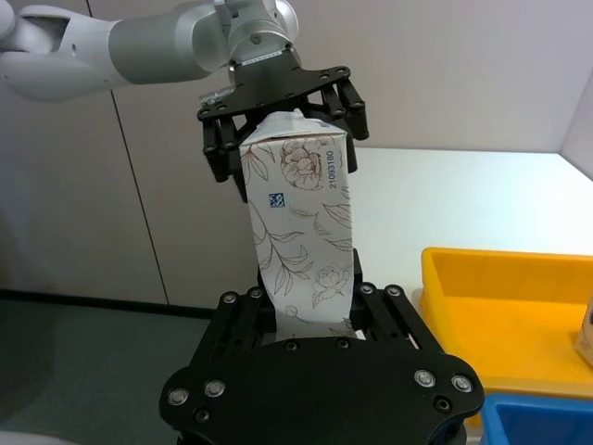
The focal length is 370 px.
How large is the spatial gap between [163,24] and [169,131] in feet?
1.726

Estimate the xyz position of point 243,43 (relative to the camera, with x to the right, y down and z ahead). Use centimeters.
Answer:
(-4.8, -15.4, 31.5)

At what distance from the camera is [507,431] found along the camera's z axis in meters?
0.261

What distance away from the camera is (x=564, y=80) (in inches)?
28.07

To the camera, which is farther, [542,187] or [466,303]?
[542,187]

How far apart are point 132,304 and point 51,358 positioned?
282 millimetres

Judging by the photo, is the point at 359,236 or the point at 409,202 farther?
the point at 409,202

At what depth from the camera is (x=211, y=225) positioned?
3.382 feet

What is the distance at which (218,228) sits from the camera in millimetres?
1034

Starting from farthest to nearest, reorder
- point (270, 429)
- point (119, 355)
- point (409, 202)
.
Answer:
point (119, 355)
point (409, 202)
point (270, 429)

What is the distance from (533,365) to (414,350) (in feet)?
1.057

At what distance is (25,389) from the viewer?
1.060 m

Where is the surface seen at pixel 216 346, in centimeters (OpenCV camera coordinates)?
(-3.0, 4.6, 13.3)

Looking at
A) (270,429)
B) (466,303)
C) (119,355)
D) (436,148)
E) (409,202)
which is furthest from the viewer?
(119,355)

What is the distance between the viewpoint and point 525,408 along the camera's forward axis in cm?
25.1

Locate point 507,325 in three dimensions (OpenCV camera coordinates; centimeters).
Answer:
(23.0, 11.6, 39.7)

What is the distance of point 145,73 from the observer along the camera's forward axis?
1.397ft

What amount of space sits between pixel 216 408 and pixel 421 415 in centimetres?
5.7

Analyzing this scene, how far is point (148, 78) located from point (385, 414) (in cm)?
45.0

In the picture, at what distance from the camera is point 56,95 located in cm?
46.9

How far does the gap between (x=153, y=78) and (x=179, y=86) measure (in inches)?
17.02

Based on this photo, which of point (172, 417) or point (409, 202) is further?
point (409, 202)

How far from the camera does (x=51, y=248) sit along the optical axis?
117.2cm
